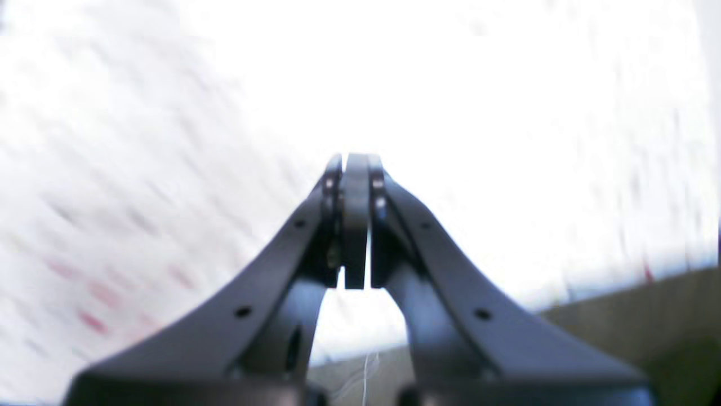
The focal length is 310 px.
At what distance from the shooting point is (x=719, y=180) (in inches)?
10.26

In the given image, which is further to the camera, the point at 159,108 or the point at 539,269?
the point at 539,269

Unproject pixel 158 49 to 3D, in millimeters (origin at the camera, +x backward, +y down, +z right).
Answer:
(-175, -88, -116)

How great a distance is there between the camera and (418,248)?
0.07 meters

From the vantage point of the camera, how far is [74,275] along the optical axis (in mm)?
183

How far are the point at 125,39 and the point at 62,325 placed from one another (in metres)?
0.17

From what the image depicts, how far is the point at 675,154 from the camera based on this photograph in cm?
25.0

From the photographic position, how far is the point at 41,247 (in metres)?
0.18

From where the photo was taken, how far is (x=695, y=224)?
10.26 inches

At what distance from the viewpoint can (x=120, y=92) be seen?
0.572 feet

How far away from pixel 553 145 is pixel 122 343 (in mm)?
324

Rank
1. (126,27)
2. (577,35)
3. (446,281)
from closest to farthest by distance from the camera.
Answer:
(446,281)
(126,27)
(577,35)

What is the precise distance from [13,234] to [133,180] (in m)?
0.07

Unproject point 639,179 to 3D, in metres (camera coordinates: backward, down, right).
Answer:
(-0.246, -0.020, 0.225)

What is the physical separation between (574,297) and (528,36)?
0.20m

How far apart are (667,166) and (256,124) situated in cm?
32.2

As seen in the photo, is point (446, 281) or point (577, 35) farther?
point (577, 35)

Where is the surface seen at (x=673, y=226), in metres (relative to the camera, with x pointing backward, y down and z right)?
(-0.257, 0.019, 0.264)

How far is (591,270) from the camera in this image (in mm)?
245

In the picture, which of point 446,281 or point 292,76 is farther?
point 292,76

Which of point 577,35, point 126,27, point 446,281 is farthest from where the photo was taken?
point 577,35

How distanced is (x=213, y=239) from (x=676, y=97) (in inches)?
14.45

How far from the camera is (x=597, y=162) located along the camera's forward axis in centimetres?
23.8
